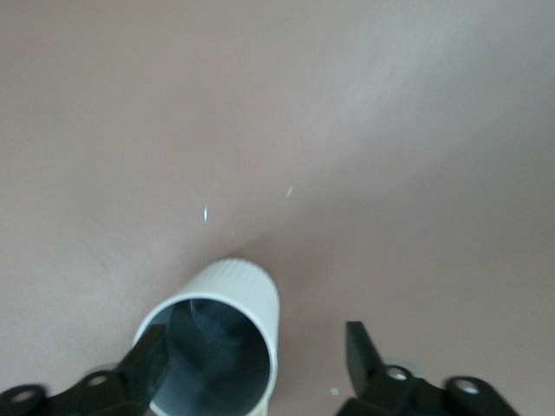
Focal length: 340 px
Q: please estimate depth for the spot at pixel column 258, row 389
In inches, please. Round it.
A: Maybe 7in.
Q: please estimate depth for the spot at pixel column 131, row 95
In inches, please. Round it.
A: Maybe 10in.
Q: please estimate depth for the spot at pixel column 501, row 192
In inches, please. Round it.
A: Maybe 10in.
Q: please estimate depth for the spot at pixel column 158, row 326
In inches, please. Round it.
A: Maybe 6in.
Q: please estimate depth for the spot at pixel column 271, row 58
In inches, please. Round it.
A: Maybe 10in.
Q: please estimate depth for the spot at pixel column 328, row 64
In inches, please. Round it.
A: Maybe 10in.
